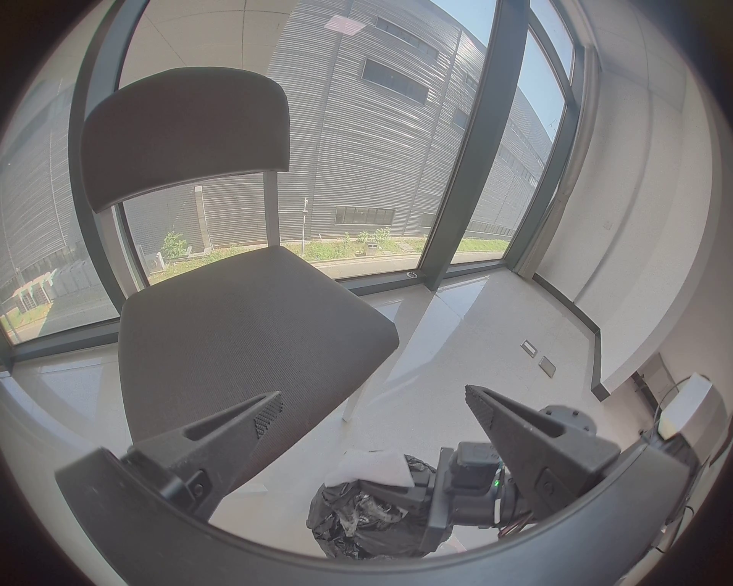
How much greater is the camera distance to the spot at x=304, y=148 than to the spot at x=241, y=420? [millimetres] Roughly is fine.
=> 494 millimeters
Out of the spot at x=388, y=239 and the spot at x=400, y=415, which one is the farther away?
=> The spot at x=388, y=239
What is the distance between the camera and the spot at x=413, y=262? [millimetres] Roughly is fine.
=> 1246 millimeters
